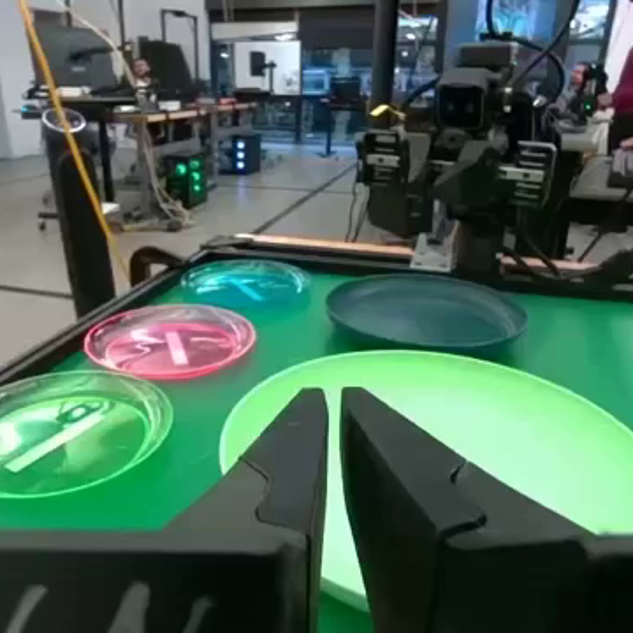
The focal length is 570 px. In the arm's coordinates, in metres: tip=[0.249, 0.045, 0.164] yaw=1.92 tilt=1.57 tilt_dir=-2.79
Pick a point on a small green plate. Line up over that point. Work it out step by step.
Small green plate: pixel (60, 429)
Where the gripper would land: below the picture
Offset right in the picture ≈ -0.167 m
Offset up in the picture ≈ 0.262 m
Picture right, in the arm's axes = (cos(yaw), sin(yaw)) = (cos(1.92), sin(1.92)) = (-0.342, 0.940)
Picture up, in the arm's axes = (-sin(yaw), cos(yaw)) = (-0.940, -0.342)
Move = offset right × picture right + offset up × picture up = -0.167 × (-0.342, 0.940) + 0.262 × (-0.940, -0.342) = (-0.189, -0.247) m
Goal = tip + move = (0.249, 0.045) + (-0.189, -0.247) = (0.060, -0.202) m
Length of the move = √((-0.189)² + (-0.247)²) = 0.311 m
Lined up before moving (within 0.02 m)? 0.311 ≥ 0.02, so no
